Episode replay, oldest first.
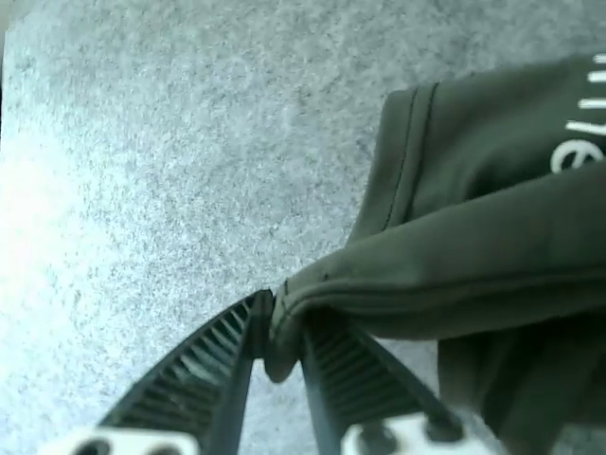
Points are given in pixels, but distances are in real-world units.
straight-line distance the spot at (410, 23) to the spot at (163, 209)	165 millimeters
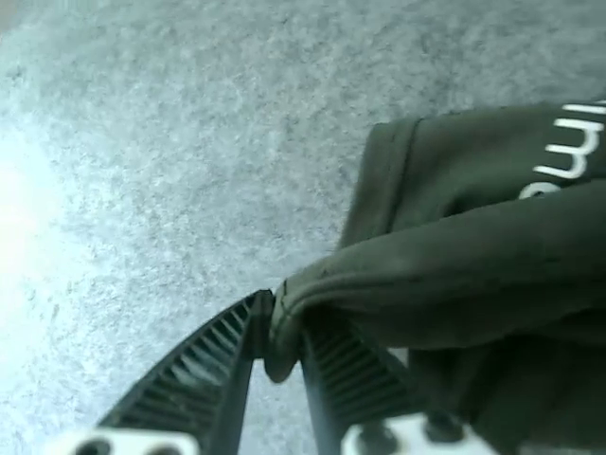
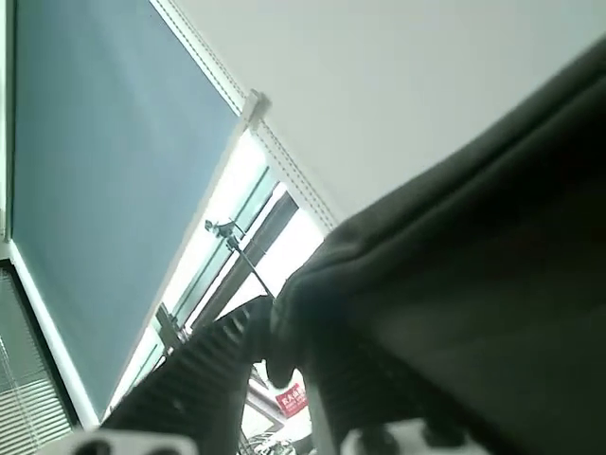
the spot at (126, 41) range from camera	1036 millimeters
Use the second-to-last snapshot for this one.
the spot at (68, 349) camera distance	277 millimeters
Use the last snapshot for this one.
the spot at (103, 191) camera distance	1294 millimeters
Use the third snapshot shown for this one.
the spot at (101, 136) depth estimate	1223 millimeters
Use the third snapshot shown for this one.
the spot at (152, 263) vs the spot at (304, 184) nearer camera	The spot at (304, 184)
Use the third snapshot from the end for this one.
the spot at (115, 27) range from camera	300 millimeters
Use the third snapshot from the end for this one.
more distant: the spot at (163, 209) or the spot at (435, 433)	The spot at (163, 209)
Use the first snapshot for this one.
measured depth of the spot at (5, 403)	331 millimeters
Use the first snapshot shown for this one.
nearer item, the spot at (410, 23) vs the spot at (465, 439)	The spot at (465, 439)
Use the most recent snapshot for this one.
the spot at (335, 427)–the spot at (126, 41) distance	1155 millimeters
